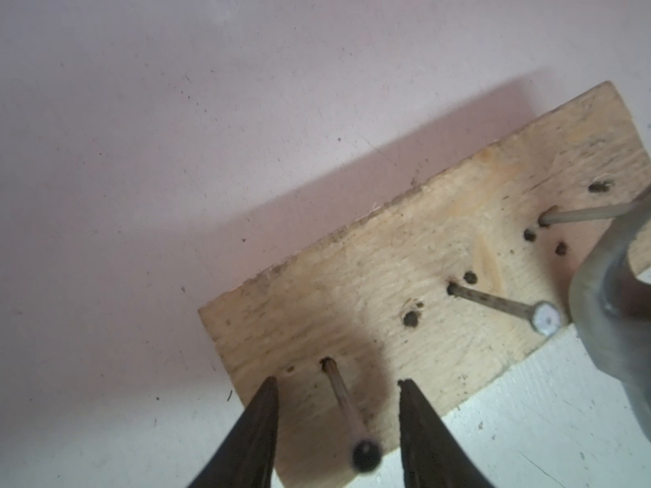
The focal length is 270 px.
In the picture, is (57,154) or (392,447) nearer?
(392,447)

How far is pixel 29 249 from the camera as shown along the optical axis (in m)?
0.131

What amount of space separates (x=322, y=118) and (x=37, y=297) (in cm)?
15.6

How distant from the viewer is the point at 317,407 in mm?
103

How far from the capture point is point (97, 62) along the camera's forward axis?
13.8cm

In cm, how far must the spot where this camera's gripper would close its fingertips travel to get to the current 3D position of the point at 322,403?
1.1

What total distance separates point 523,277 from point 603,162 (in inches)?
2.50

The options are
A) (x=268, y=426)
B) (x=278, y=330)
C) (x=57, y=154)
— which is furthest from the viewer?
(x=57, y=154)

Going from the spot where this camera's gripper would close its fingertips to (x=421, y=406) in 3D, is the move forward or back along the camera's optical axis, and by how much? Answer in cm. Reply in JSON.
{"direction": "back", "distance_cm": 1.8}

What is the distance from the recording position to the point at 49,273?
13.1 centimetres

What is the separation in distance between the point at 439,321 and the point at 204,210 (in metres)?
0.118

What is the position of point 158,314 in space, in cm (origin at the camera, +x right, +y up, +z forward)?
(-7.9, -3.2, 13.4)

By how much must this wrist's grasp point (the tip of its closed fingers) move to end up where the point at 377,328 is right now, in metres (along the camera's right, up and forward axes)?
(0.016, 0.018, 0.009)

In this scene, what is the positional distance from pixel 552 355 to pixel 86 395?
0.783 ft

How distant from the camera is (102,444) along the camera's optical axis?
13.1cm

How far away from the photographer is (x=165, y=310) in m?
0.135

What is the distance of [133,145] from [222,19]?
0.076 metres

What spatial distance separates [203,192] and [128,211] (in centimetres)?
3.5

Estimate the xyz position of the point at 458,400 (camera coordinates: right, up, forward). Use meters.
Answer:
(0.053, -0.058, 0.107)

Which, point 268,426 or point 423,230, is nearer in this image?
point 268,426

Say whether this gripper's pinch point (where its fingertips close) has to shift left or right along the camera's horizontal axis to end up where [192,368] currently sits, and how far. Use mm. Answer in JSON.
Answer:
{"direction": "left", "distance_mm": 68}

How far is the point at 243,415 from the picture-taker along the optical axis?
3.04 inches

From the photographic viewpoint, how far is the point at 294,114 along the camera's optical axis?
0.142 m

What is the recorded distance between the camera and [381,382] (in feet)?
0.343

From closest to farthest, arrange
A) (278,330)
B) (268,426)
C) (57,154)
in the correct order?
1. (268,426)
2. (278,330)
3. (57,154)

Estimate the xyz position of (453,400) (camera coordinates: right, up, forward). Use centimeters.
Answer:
(5.1, -5.8, 10.7)
